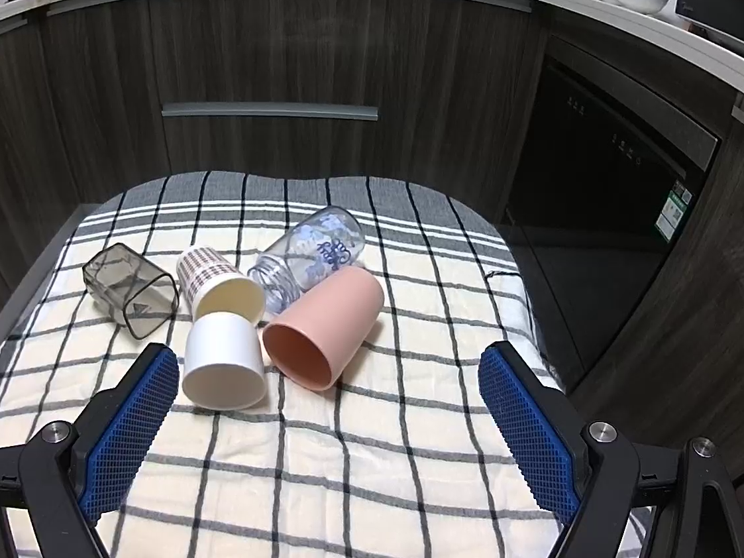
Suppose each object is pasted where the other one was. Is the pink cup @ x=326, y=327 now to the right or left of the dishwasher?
right
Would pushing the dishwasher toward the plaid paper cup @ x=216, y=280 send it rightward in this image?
no
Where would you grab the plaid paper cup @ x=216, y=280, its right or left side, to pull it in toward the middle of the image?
right
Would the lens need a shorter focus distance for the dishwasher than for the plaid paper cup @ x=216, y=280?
no
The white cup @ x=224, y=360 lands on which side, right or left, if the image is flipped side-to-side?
right
